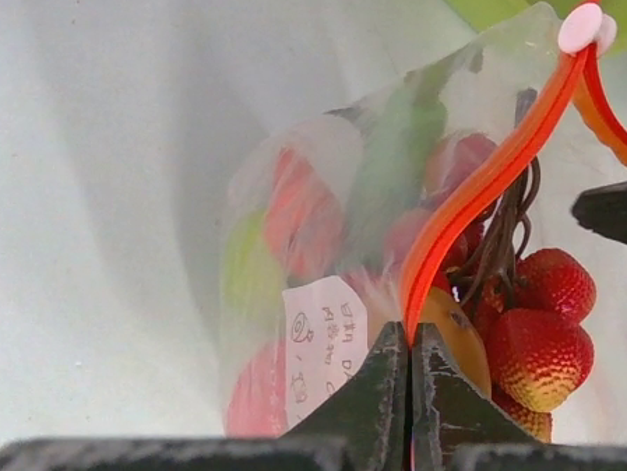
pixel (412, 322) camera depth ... 5in
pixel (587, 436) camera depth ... 16in
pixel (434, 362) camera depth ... 4in
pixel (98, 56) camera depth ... 16in
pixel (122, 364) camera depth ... 15in
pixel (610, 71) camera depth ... 18in
